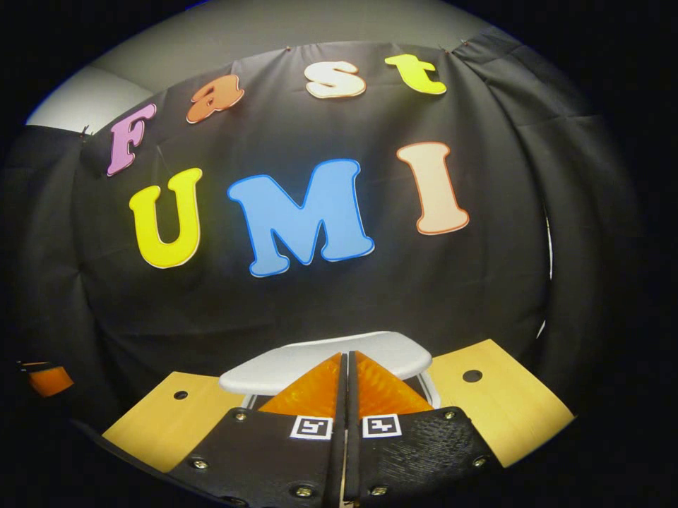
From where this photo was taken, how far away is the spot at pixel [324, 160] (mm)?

544 millimeters

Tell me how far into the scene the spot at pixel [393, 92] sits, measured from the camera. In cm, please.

50.9 centimeters

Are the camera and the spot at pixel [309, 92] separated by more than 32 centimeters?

yes

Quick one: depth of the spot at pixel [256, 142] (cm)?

52.8 centimeters

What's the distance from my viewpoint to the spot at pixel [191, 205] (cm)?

53.3 centimeters

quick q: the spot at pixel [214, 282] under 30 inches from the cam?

yes

